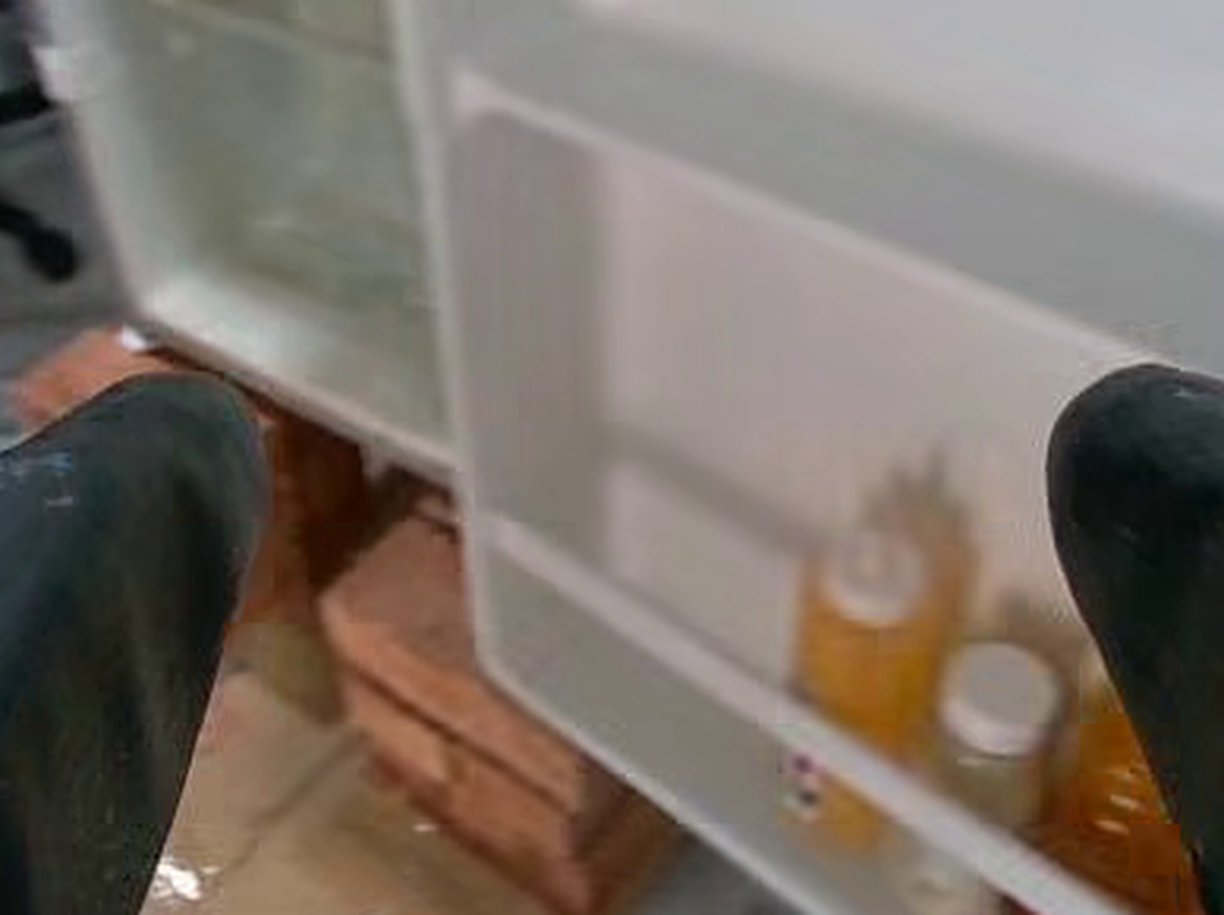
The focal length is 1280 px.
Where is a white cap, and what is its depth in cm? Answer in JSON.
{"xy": [999, 693], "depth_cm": 46.9}
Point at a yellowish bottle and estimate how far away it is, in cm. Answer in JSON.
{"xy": [873, 608], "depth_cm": 48.2}
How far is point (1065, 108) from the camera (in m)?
0.353
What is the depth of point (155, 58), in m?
0.876
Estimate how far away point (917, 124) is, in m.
0.379
